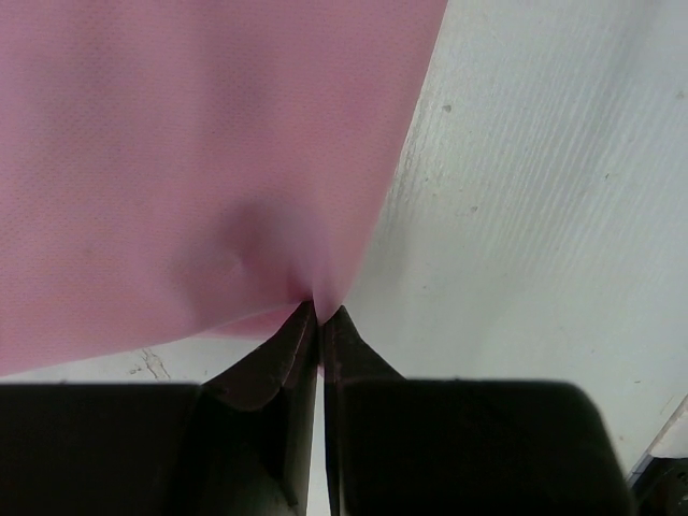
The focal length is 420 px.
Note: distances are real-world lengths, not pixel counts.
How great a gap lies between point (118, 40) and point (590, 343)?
22.8 cm

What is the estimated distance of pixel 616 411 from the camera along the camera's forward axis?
0.772ft

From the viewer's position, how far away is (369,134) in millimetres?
136

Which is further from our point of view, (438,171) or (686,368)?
(686,368)

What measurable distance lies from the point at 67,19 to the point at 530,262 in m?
0.177

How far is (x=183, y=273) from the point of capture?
0.149 meters

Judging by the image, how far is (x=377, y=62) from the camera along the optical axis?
126mm

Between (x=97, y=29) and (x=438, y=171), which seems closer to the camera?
(x=97, y=29)

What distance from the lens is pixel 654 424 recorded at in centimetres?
24.8

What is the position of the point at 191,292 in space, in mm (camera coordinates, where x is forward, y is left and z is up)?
(153, 54, -10)

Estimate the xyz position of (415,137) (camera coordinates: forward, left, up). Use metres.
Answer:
(0.140, -0.026, 0.043)

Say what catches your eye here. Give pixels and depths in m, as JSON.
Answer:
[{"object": "pink fabric", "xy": [194, 161], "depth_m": 0.133}]

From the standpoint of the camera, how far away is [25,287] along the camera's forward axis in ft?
0.463

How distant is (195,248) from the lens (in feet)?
0.479

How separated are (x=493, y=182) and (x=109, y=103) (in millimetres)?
129

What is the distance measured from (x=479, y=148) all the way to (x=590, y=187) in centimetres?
5.2

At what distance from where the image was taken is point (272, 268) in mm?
153

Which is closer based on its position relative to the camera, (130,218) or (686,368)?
(130,218)
